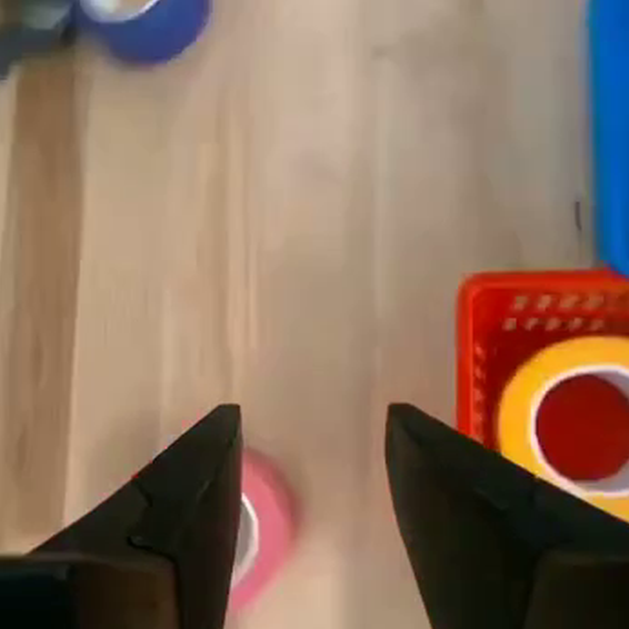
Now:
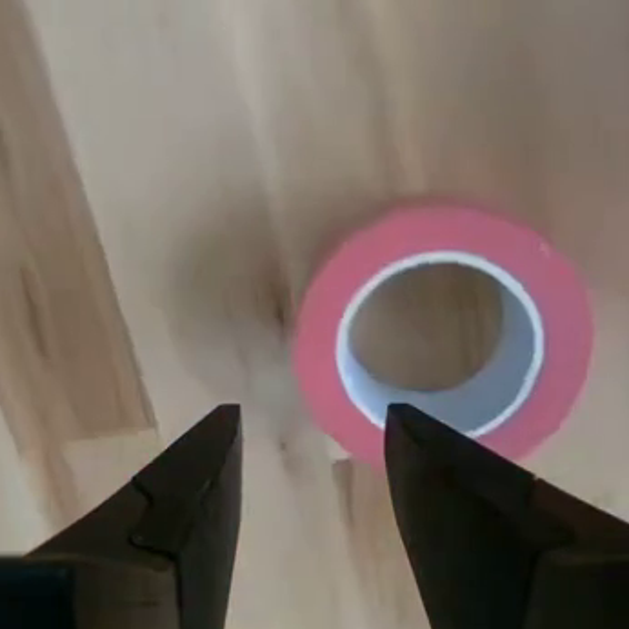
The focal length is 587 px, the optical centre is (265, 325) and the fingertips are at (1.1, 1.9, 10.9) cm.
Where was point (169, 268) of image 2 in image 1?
[95, 443]
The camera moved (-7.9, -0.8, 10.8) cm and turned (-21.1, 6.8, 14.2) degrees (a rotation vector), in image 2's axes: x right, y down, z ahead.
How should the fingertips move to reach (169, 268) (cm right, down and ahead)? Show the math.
Match in image 1: (95, 443)
Lens distortion: small
With the camera's turn undone = (95, 443) rotated by (21.1, -6.8, -14.2) degrees = (29, 275)
Shift in x = 29 - 169 = -140 px
Pixels from centre = 29 - 265 = -236 px
Depth = (focal length × move right - pixels from centre × move ahead) / shift = (587 × (-7.9) - (-236) × 10.8) / (-140) = (-4637.3 - (-2548.8)) / (-140) = -2088.5 / (-140) = 14.9 cm
Right of the camera = (x - centre x) × depth / focal length = (169 - 265) × 14.9 / 587 = -2.4 cm
Down from the camera = (y - centre y) × depth / focal length = (268 - 325) × 14.9 / 587 = -1.4 cm
Offset = (right, down, depth) - fingertips = (-2.4, -1.4, 14.9) - (1.1, 1.9, 10.9) = (-3.5, -3.3, 4.0) cm
Would the fingertips close on that exact spot? no
